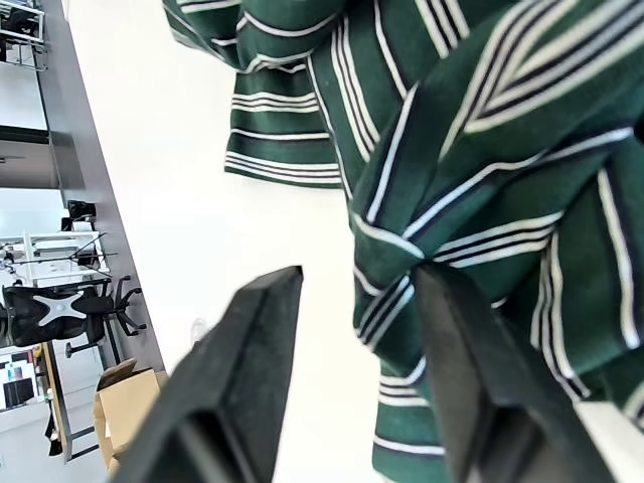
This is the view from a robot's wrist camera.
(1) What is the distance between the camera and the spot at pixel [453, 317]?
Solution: Approximately 0.065 metres.
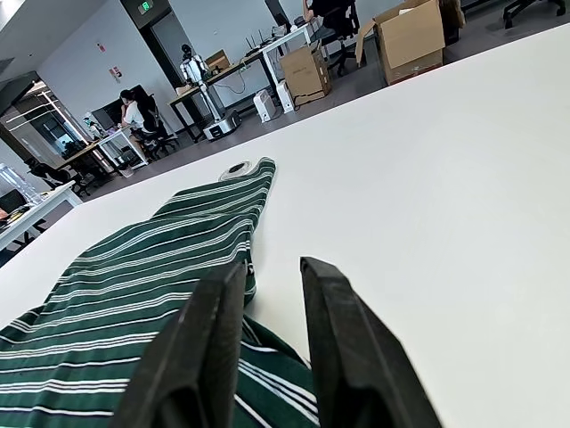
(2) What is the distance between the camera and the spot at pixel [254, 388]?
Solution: Approximately 0.138 metres.
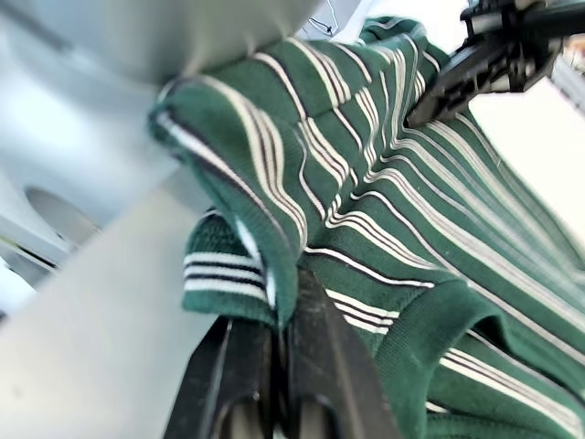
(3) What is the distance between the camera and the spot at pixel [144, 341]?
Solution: Approximately 0.086 metres.
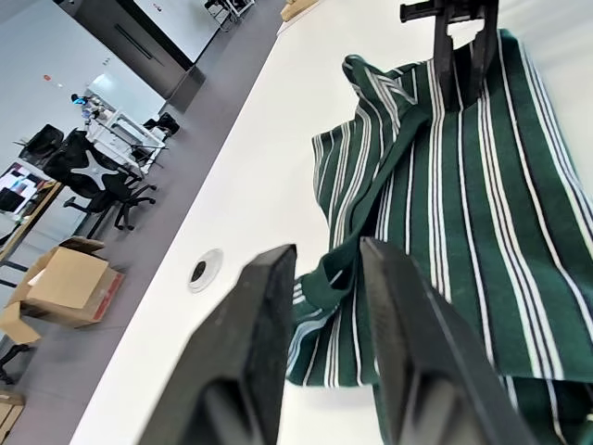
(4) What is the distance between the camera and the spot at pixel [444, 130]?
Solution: Approximately 0.245 metres.
